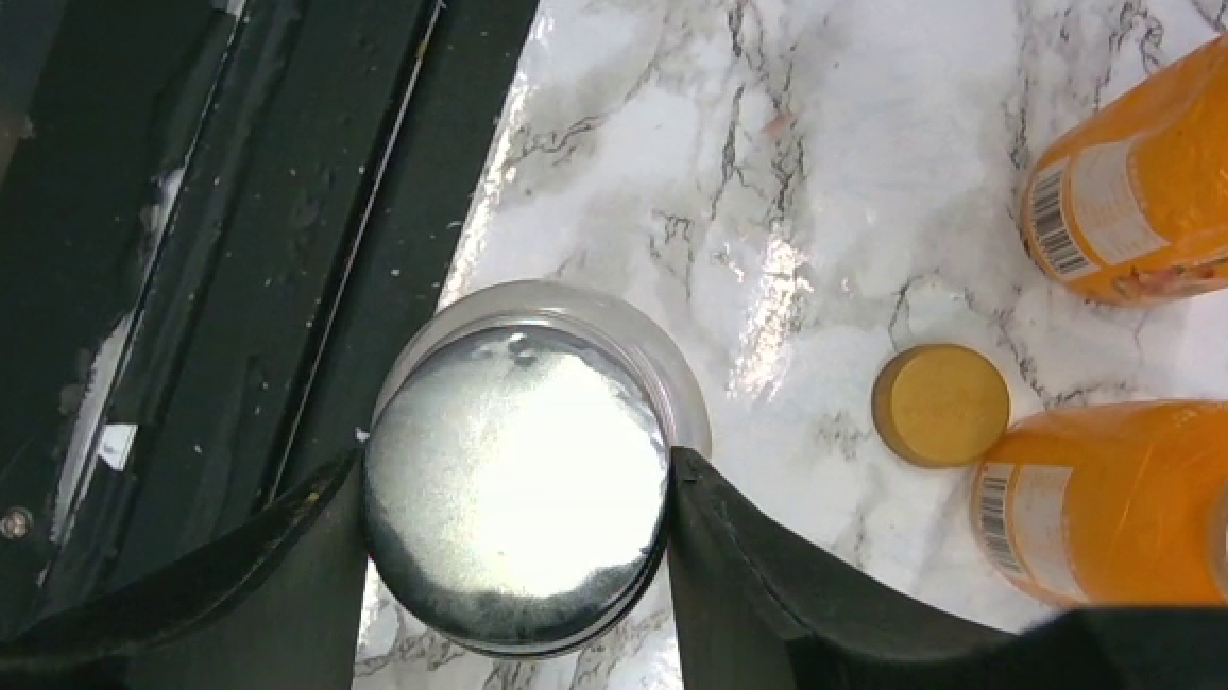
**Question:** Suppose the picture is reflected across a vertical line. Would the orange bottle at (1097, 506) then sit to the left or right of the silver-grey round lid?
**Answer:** Left

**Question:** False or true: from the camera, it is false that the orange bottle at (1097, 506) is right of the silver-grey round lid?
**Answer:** False

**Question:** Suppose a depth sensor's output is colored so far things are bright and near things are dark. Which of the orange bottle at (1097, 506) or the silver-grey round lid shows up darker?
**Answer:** The silver-grey round lid

